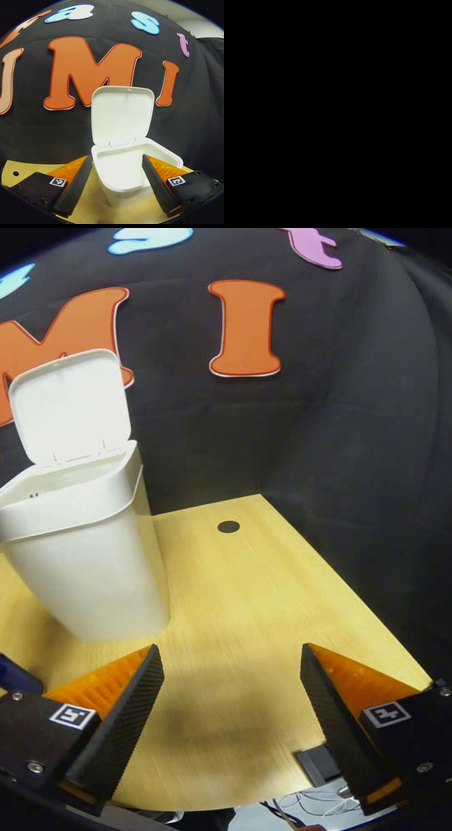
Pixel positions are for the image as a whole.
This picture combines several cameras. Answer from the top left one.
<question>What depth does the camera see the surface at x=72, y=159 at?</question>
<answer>~46.4 centimeters.</answer>
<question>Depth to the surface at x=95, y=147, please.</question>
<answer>~27.8 centimeters.</answer>
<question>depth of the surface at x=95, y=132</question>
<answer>~27.1 centimeters.</answer>
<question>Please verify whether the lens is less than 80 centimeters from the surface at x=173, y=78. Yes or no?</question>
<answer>Yes.</answer>
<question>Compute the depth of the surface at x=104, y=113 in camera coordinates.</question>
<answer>~26.3 centimeters.</answer>
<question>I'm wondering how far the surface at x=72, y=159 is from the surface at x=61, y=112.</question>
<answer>~31.5 centimeters.</answer>
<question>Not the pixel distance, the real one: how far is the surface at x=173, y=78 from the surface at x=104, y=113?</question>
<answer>~47.5 centimeters.</answer>
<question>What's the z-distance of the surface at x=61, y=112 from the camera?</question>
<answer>~34.7 centimeters.</answer>
